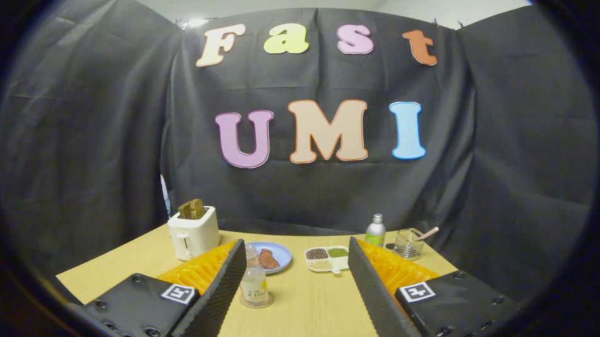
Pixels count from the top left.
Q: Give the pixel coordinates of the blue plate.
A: x=280, y=254
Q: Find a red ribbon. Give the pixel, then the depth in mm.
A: I can't see the red ribbon here.
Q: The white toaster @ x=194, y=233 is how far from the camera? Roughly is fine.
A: Approximately 532 millimetres.
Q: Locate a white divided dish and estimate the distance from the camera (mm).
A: x=328, y=260, 583 millimetres
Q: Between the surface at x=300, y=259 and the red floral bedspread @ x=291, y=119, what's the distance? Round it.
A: I don't see any red floral bedspread in this image.
